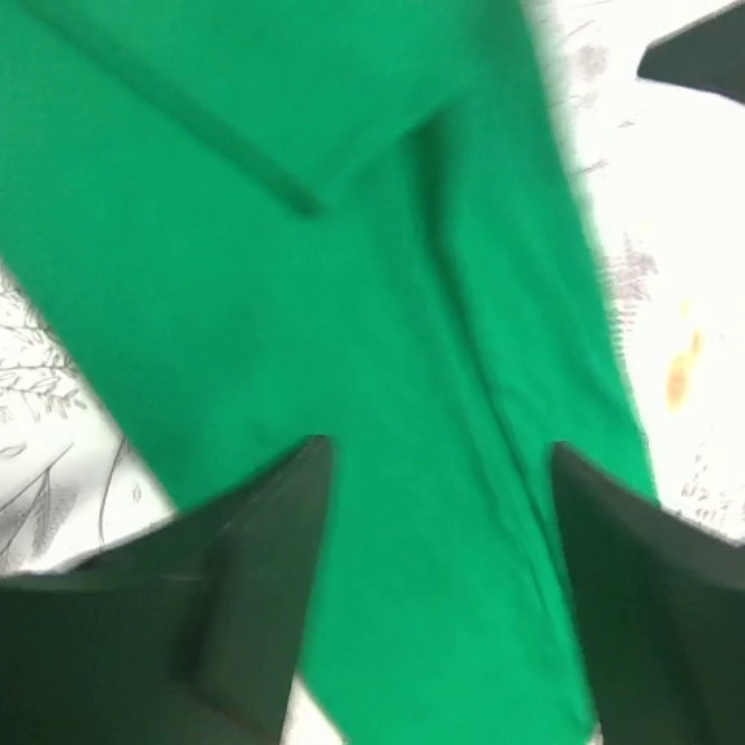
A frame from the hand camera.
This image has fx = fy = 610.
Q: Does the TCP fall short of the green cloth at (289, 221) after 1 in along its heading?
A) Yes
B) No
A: A
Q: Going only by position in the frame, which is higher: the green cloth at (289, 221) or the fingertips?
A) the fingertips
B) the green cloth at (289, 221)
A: B
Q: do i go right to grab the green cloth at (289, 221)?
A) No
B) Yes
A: A
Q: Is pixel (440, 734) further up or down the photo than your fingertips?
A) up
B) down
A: B
